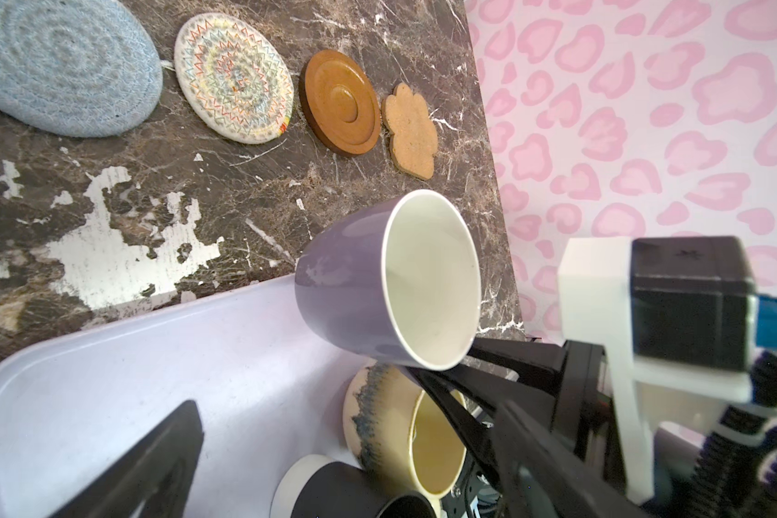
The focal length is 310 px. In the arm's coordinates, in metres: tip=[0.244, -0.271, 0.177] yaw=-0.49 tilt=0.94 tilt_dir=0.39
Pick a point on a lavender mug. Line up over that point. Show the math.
Lavender mug: at (412, 291)
Where the gripper would land: (186, 361)
Error right in the image ≈ 0.112 m
Error up in the image ≈ 0.044 m
Image right, in the arm's axes = (cos(yaw), sin(yaw)) = (cos(-0.49), sin(-0.49)) = (0.882, -0.471)
Image up, in the arm's axes = (-sin(yaw), cos(yaw)) = (0.471, 0.882)
Move = error right × image right + error up × image up = 0.112 × (0.882, -0.471) + 0.044 × (0.471, 0.882) = (0.120, -0.014) m
New position = tip + move = (0.244, -0.271) + (0.120, -0.014) = (0.364, -0.285) m
Length of the move = √(0.120² + (-0.014)²) = 0.121 m
Lined up before moving (within 0.02 m)? 0.121 ≥ 0.02, so no
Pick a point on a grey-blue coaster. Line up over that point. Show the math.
Grey-blue coaster: at (36, 37)
Where the gripper would land: (186, 361)
Error right in the image ≈ -0.101 m
Error up in the image ≈ 0.183 m
Image right, in the arm's axes = (cos(yaw), sin(yaw)) = (cos(-0.49), sin(-0.49)) = (0.882, -0.471)
Image up, in the arm's axes = (-sin(yaw), cos(yaw)) = (0.471, 0.882)
Move = error right × image right + error up × image up = -0.101 × (0.882, -0.471) + 0.183 × (0.471, 0.882) = (-0.003, 0.209) m
New position = tip + move = (0.244, -0.271) + (-0.003, 0.209) = (0.241, -0.062) m
Length of the move = √((-0.003)² + 0.209²) = 0.209 m
Lined up before moving (within 0.02 m)? 0.209 ≥ 0.02, so no
